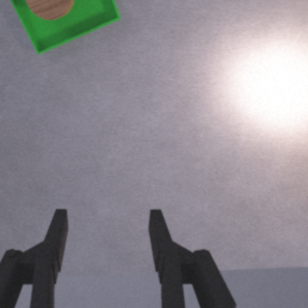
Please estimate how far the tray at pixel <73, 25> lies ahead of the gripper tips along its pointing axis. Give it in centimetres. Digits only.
31.4
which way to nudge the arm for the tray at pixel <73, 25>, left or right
left
